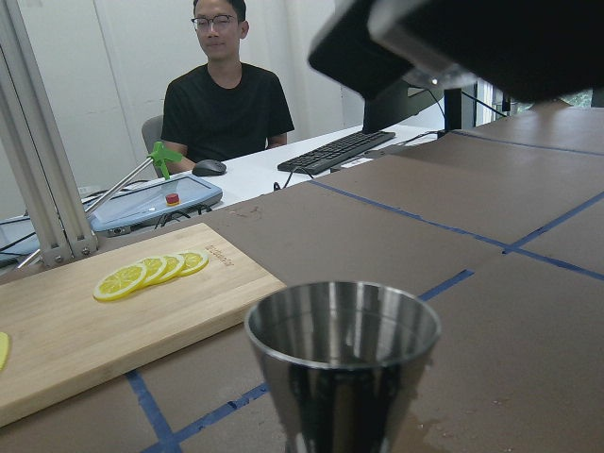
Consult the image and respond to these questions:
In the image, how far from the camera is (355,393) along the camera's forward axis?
0.384 ft

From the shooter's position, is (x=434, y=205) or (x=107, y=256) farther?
(x=434, y=205)

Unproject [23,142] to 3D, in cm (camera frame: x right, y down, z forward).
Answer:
(-33.0, -10.3, 51.6)

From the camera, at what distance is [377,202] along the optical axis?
2.183 ft

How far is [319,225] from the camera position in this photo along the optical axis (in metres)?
0.611

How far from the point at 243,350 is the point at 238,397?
5.5 centimetres

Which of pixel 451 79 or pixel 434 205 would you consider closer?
pixel 451 79

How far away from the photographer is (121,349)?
0.370 meters

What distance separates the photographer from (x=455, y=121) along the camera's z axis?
3.582ft

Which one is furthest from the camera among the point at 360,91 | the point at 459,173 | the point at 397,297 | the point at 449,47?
the point at 459,173

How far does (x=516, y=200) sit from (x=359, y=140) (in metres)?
0.855

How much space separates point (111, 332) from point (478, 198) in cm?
50.6

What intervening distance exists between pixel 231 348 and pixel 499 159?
626 millimetres

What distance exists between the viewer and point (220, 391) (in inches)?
13.24

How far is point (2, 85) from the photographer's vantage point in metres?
0.492

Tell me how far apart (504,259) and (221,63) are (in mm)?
1410

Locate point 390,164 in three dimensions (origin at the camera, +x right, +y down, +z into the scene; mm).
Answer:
(168, -123, 841)

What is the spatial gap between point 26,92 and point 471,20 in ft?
1.831

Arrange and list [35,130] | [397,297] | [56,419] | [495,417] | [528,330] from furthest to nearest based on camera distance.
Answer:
[35,130] → [528,330] → [56,419] → [495,417] → [397,297]

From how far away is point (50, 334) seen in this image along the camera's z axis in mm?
403

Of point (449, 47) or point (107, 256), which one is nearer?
point (449, 47)

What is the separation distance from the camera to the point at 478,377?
31.9 centimetres

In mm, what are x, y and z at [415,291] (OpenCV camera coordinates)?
(111, 61, 432)
